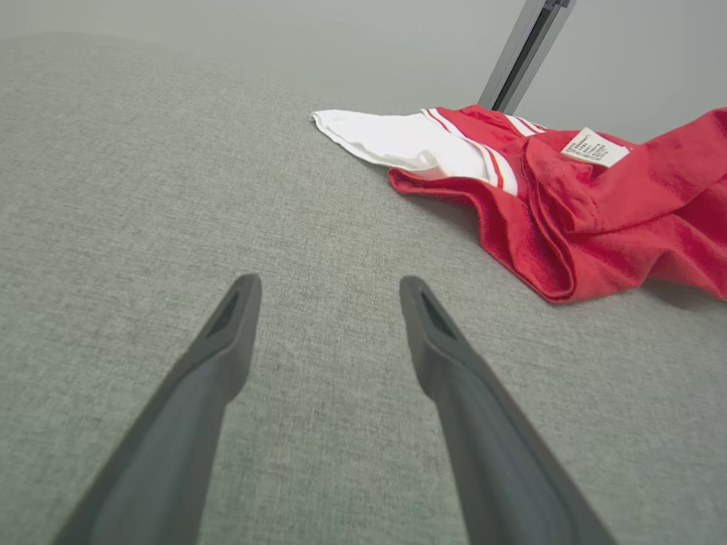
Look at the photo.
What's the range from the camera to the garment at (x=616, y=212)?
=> Around 20.4cm.
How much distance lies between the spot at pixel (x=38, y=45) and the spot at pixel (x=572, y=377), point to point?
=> Around 42.1cm.
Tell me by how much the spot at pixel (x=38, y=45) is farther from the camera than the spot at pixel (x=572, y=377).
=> Around 9.4cm.
